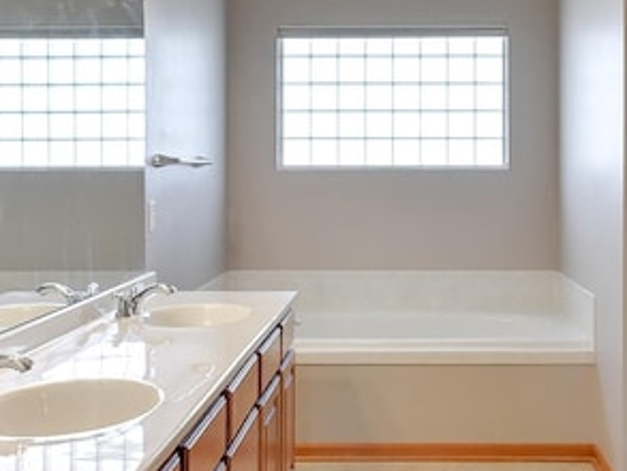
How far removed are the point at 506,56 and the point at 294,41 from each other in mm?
1262

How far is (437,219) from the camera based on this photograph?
4303mm

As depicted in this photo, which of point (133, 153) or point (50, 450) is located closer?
point (50, 450)

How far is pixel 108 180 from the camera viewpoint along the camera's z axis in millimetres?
2581

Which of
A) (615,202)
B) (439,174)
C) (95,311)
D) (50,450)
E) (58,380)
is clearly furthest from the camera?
(439,174)

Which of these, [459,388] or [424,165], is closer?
[459,388]

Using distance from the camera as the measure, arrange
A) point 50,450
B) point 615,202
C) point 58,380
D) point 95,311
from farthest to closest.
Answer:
point 615,202 > point 95,311 > point 58,380 > point 50,450

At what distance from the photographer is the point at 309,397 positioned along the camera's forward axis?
3.46 metres

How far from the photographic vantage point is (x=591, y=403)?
3.24 metres

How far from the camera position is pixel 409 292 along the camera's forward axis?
4.31m

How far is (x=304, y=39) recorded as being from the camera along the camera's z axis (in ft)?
14.5

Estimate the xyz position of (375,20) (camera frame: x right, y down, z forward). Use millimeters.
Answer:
(372, -1266, 4304)

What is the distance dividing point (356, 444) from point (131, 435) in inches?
87.6

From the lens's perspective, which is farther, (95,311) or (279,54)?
(279,54)

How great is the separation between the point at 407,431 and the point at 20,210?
2039 mm

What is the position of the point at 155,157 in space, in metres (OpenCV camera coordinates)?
(-0.61, -0.31, 3.01)

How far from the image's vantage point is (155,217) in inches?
120

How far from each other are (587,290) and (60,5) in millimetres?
2576

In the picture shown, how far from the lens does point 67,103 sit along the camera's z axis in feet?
7.47

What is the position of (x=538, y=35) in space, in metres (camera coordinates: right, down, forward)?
(1.31, -1.17, 4.15)

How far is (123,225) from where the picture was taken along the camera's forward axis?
269 cm

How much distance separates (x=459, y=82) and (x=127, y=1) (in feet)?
7.45

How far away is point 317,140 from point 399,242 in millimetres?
797
